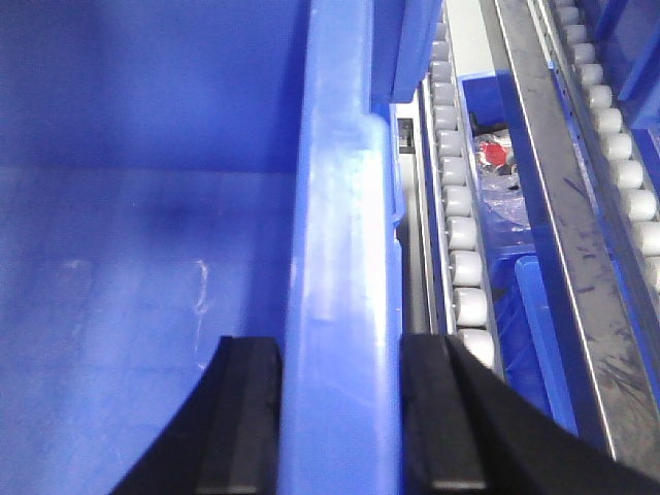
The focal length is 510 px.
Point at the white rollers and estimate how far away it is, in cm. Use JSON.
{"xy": [459, 237], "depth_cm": 45.2}
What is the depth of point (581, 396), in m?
0.34
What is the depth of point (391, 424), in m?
0.09
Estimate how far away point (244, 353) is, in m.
0.10
